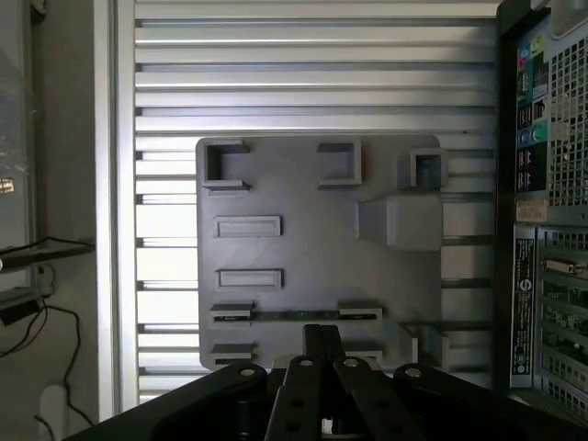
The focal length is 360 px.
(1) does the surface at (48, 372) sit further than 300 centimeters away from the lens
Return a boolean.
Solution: false
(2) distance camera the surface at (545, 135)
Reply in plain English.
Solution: The picture puts the surface at (545, 135) at a depth of 27.3 centimeters.
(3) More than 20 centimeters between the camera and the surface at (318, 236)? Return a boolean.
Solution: true
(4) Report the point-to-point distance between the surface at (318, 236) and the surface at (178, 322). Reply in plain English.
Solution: A straight line from the surface at (318, 236) to the surface at (178, 322) would be 15.0 centimeters long.
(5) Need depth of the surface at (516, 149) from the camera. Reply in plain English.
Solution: The picture puts the surface at (516, 149) at a depth of 30.7 centimeters.
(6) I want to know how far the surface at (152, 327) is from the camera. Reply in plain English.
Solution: The depth at the surface at (152, 327) is 33.5 centimeters.
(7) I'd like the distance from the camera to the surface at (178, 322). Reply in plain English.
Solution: Relative to the camera, the surface at (178, 322) sits at a depth of 33.2 centimeters.
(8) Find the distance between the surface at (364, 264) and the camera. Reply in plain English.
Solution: The distance between the lens and the surface at (364, 264) is 32.1 centimeters.
